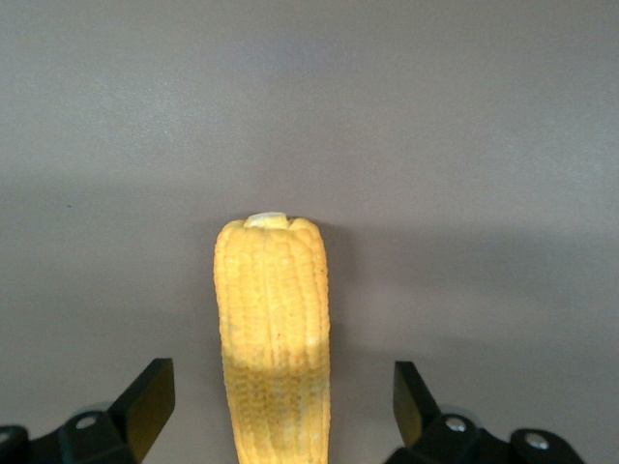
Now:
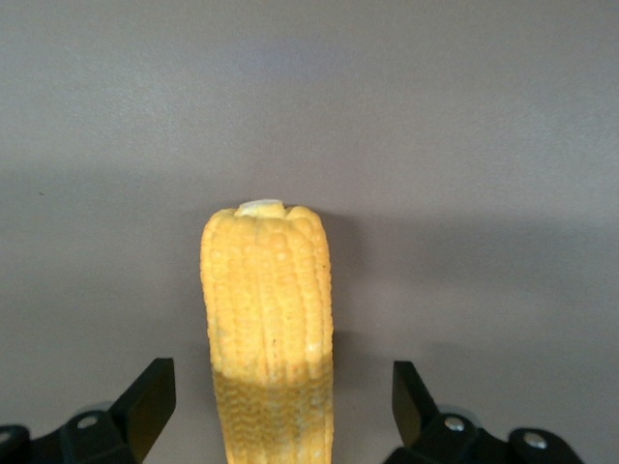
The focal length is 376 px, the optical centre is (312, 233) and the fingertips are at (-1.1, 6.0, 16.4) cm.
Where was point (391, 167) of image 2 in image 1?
[381, 184]
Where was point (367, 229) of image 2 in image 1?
[360, 238]
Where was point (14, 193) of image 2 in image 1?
[45, 206]
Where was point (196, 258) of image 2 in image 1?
[209, 263]
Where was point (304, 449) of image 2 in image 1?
[304, 432]
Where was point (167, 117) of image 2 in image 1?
[183, 139]
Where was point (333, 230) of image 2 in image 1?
[330, 239]
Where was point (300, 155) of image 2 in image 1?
[301, 172]
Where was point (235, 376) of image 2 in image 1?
[244, 366]
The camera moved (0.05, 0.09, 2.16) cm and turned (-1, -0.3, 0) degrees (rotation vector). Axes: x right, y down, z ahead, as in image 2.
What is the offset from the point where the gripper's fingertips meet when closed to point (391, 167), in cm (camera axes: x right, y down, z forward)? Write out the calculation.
Match in image 1: (381, 184)
Lens distortion: small
Without the rotation = (381, 184) rotated by (1, 0.3, 0) degrees = (383, 177)
Parallax in y = 177 - 167 = 10 px
Pixels from centre = 177 - 233 = -56 px
Depth = (focal length · move down - pixels from centre · move ahead) / parallax = (376 · 0.09 - (-56) · 2.16) / 10 = (33.84 - (-120.96)) / 10 = 154.8 / 10 = 15.5 cm
Right of the camera = (x - centre x) · depth / focal length = (391 - 312) · 15.5 / 376 = 3.3 cm
Down from the camera = (y - centre y) · depth / focal length = (167 - 233) · 15.5 / 376 = -2.7 cm
Offset = (right, down, depth) - fingertips = (3.3, -2.7, 15.5) - (-1.1, 6.0, 16.4) = (4.4, -8.7, -0.9) cm
Would closing now pinch that exact spot? no
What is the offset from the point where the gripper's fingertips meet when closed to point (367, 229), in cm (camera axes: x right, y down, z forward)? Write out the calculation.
Match in image 1: (360, 238)
Lens distortion: small
Without the rotation = (360, 238) rotated by (1, 0.3, 0) degrees = (362, 231)
Parallax in x = 362 - 367 = -5 px, too small to triangulate
Estimated depth ≈ 17.0 cm
Right of the camera = (x - centre x) · depth / focal length = (367 - 312) · 17.0 / 376 = 2.5 cm
Down from the camera = (y - centre y) · depth / focal length = (229 - 233) · 17.0 / 376 = -0.2 cm
Offset = (right, down, depth) - fingertips = (2.5, -0.2, 17.0) - (-1.1, 6.0, 16.4) = (3.6, -6.2, 0.6) cm
Would closing now pinch that exact spot? no
